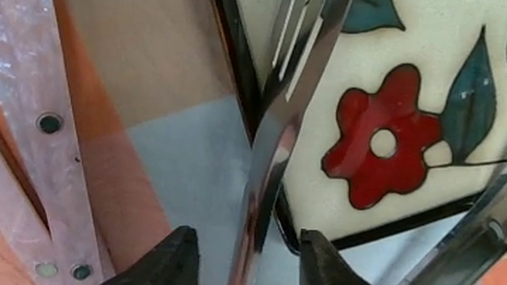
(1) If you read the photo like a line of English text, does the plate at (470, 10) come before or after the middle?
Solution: after
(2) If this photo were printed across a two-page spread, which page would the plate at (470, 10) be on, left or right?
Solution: right
